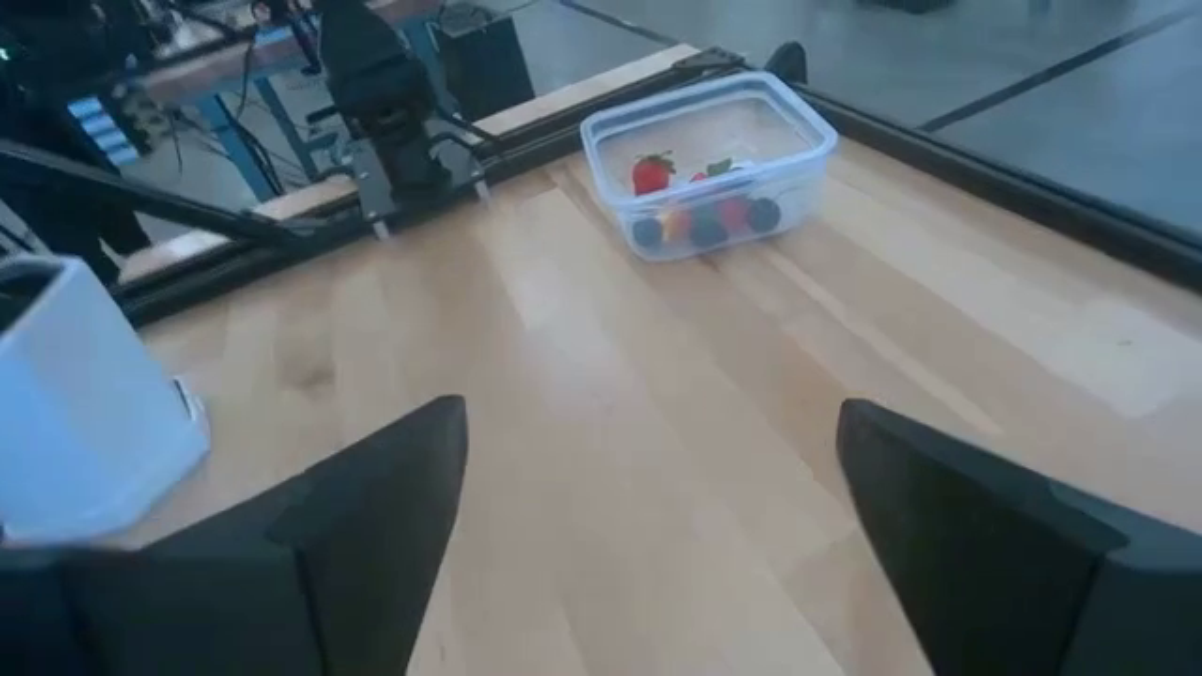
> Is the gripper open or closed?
It is open.
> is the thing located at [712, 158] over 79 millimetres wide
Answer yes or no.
Yes.
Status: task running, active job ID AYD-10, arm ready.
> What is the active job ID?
AYD-10
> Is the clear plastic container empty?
No, it has several fruit-like items in it, including a red strawberry.
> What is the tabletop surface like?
It is a light wooden surface made of joined planks.
